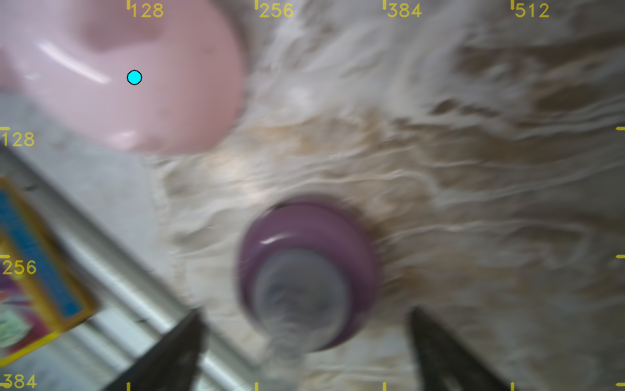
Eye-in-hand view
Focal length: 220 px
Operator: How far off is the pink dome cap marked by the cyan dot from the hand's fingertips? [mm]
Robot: 101
